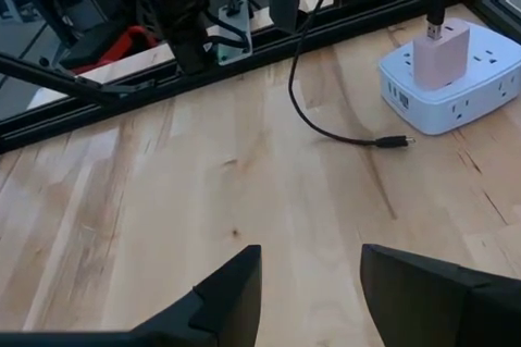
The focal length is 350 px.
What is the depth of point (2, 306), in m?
0.356
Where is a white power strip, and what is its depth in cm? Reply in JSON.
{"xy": [438, 110], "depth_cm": 30.6}
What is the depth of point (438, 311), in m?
0.066
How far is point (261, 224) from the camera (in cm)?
32.6
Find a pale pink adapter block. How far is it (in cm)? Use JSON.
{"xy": [441, 56], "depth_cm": 29.2}
